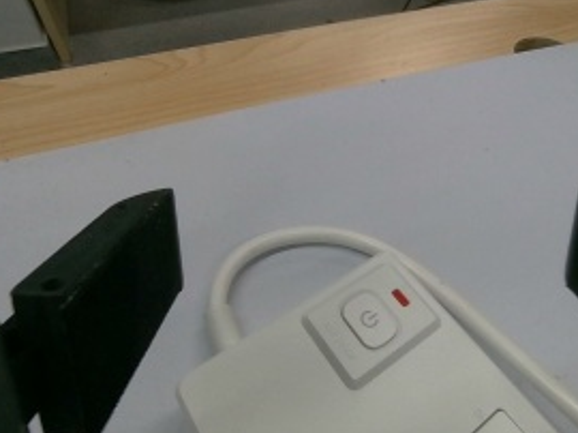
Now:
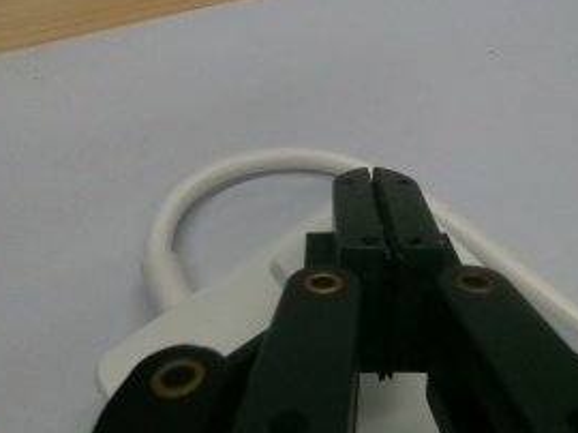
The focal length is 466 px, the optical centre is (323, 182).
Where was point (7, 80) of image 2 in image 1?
[103, 161]
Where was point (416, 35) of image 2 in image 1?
[424, 133]
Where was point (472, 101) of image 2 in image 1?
[467, 191]
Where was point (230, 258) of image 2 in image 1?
[270, 311]
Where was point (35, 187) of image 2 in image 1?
hidden
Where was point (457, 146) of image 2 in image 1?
[452, 229]
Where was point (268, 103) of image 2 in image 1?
[303, 188]
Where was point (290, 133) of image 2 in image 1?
[319, 213]
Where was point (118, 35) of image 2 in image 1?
[188, 127]
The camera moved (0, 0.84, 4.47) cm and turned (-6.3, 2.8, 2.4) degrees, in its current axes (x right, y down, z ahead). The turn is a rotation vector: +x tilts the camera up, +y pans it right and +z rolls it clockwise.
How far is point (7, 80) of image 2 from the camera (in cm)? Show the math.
Match in image 1: (103, 161)
Lens distortion: small
Corrected for the turn = (103, 161) rotated by (6.3, -2.8, -2.4) degrees = (70, 118)
Parallax in x = 70 - 7 = 63 px
Pixels from centre = 70 - 323 = -253 px
Depth = (focal length * move right - pixels from centre * move ahead) / parallax = (466 * 0 - (-253) * 4.47) / 63 = (0 - (-1130.91)) / 63 = 1130.91 / 63 = 18.0 cm
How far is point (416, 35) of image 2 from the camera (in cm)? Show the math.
Match in image 1: (424, 133)
Lens distortion: small
Corrected for the turn = (424, 133) rotated by (6.3, -2.8, -2.4) degrees = (399, 77)
Parallax in y = 77 - 35 = 42 px
Pixels from centre = 77 - 182 = -105 px
Depth = (focal length * move down - pixels from centre * move ahead) / parallax = (466 * 0.84 - (-105) * 4.47) / 42 = (391.44 - (-469.35)) / 42 = 860.79 / 42 = 20.5 cm
